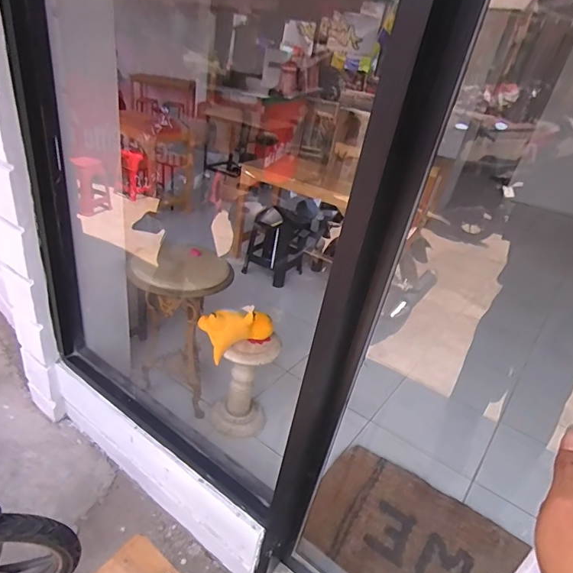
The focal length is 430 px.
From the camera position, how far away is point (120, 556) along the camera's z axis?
98.0 centimetres

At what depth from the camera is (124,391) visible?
60.13 inches

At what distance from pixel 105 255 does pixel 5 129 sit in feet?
1.774

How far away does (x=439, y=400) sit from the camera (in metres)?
1.919

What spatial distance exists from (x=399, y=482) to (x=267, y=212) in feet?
6.069

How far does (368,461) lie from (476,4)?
61.53 inches

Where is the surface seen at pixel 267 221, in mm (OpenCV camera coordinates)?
(-142, -428, 2948)

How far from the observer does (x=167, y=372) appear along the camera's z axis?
193.0 cm

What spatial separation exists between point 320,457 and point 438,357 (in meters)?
1.785

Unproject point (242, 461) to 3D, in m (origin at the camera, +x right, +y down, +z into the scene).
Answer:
(-0.205, 0.819, 1.913)

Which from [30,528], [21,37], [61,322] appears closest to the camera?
[30,528]

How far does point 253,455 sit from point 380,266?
1.363 meters

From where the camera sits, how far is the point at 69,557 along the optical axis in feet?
3.493

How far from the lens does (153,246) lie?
7.365 ft

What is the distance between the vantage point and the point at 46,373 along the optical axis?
1640 mm

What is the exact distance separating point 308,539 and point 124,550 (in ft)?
2.271

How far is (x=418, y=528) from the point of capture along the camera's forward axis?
1.619m

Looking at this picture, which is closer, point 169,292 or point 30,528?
point 30,528

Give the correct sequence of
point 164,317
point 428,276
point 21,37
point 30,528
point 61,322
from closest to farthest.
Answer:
point 30,528 → point 21,37 → point 61,322 → point 164,317 → point 428,276

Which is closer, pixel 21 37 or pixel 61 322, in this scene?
pixel 21 37

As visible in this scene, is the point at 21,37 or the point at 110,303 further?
the point at 110,303

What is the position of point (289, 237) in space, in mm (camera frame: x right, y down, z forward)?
(7, -315, 2967)

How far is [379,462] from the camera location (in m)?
1.819
